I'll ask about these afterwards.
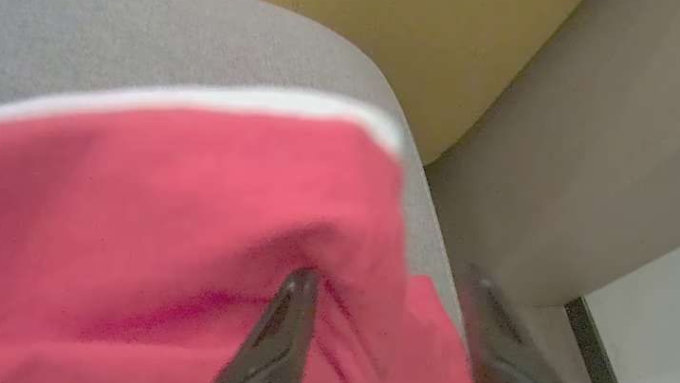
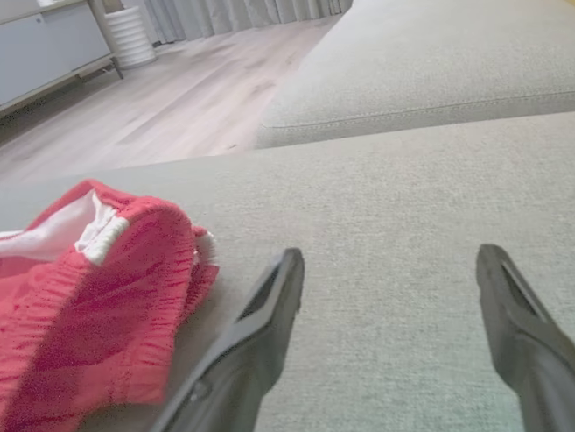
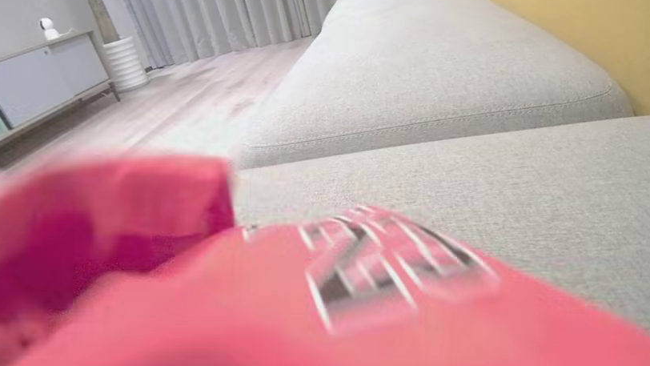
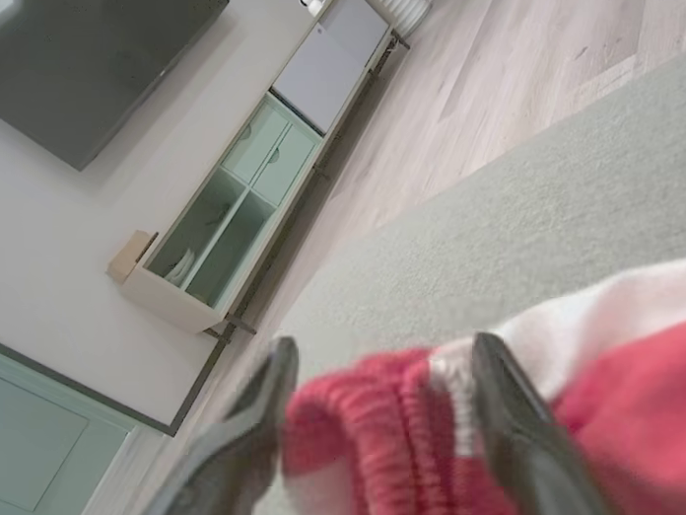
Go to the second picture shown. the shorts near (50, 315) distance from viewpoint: 17.3 cm.
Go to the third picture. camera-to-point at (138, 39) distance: 369.3 cm.
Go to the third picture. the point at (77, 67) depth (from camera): 259.0 cm.
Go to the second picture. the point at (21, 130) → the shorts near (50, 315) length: 271.1 cm.
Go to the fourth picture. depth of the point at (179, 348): 212.1 cm.
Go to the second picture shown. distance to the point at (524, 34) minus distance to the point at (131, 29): -266.3 cm.
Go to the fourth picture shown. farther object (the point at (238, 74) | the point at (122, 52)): The point at (238, 74).
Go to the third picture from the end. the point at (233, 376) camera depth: 7.7 cm.
